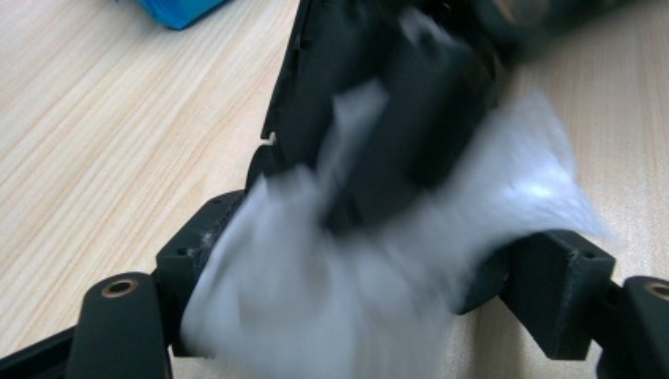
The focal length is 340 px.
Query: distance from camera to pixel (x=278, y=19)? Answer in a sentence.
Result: Pixel (x=278, y=19) sits about 18.5 cm away.
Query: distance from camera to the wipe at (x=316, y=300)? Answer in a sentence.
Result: The wipe at (x=316, y=300) sits about 5.7 cm away.
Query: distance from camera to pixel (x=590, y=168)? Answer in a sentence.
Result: Pixel (x=590, y=168) sits about 11.4 cm away.
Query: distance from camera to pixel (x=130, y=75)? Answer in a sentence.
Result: Pixel (x=130, y=75) sits about 18.4 cm away.
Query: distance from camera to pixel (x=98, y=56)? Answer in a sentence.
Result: Pixel (x=98, y=56) sits about 19.8 cm away.
